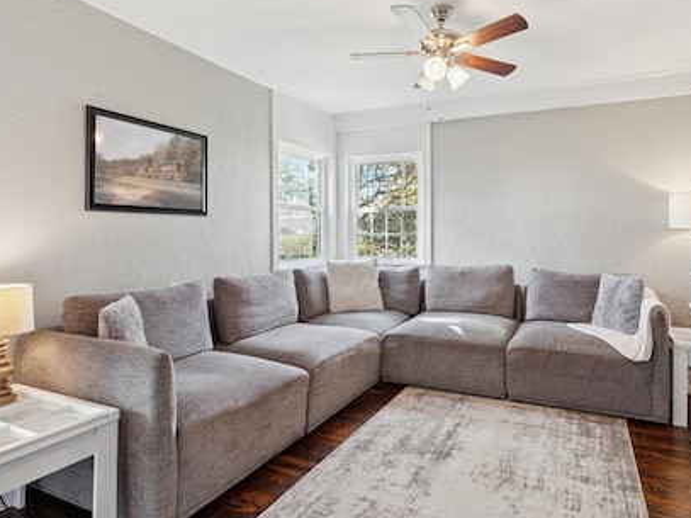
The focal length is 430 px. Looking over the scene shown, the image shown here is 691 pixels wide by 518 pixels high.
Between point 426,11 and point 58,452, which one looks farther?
point 426,11

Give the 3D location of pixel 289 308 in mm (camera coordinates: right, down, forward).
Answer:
(-426, 389, 3558)

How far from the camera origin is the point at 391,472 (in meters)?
2.19

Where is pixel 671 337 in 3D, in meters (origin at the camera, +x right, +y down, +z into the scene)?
(2.23, 0.53, 2.71)

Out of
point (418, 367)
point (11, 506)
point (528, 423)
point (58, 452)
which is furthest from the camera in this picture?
point (418, 367)

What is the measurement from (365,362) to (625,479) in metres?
1.72

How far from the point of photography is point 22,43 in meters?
2.27

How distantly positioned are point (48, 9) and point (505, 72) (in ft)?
8.32

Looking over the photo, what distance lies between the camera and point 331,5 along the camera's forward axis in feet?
8.04

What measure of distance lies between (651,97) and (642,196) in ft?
2.77

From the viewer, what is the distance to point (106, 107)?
2.67m

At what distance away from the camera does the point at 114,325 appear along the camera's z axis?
7.11 feet

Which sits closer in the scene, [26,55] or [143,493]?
[143,493]

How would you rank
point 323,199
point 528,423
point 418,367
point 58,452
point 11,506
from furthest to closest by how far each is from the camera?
point 323,199 → point 418,367 → point 528,423 → point 11,506 → point 58,452

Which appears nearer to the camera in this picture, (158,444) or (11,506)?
(158,444)

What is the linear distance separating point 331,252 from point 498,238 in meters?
1.87

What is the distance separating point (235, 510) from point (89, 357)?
3.02 feet

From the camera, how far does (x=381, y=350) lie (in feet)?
11.2

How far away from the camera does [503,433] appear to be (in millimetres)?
2517

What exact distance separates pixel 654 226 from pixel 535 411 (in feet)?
6.59

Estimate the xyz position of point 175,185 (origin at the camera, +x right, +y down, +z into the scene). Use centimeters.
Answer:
(-116, -52, 312)

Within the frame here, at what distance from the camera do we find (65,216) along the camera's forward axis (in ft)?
8.21

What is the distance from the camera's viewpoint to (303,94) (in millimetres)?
4161
